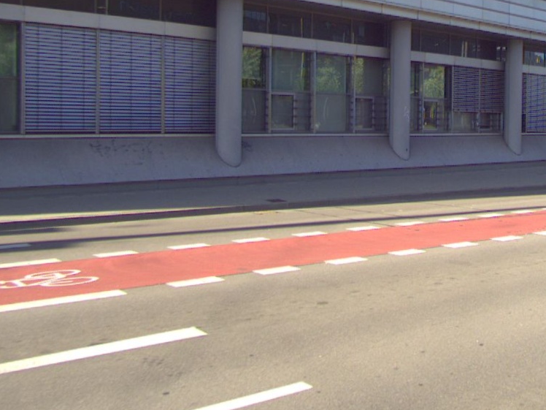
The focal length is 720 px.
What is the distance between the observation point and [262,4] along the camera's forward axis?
59.6 ft

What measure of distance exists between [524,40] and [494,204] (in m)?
13.3

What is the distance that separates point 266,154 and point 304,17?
393 centimetres

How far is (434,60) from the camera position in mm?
22091

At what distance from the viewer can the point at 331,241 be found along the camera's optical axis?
9.80m

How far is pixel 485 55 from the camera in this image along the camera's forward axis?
23677 millimetres

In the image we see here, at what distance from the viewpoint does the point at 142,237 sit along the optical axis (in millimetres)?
10483

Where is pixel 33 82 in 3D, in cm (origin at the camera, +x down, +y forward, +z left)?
(-237, 1494, 470)

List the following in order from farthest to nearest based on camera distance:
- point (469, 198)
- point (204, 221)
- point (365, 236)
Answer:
point (469, 198)
point (204, 221)
point (365, 236)

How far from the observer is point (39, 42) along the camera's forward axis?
14.9 meters

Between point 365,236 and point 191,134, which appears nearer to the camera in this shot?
point 365,236

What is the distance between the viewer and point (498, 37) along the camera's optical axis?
80.3ft

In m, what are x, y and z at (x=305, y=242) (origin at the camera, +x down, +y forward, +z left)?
(0.47, 9.82, -0.45)

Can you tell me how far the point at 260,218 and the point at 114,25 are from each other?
6.07 meters

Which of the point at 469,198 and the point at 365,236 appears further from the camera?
the point at 469,198

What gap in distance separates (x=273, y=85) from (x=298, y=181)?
302 cm

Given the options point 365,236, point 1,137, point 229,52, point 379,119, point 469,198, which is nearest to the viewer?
point 365,236

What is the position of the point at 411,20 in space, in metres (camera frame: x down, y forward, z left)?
(-5.10, 20.30, -3.99)

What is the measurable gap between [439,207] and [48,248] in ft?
24.6

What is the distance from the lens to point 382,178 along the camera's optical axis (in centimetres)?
1836

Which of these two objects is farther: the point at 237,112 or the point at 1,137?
the point at 237,112

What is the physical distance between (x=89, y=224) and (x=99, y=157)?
3812mm

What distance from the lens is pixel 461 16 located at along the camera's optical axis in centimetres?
2117
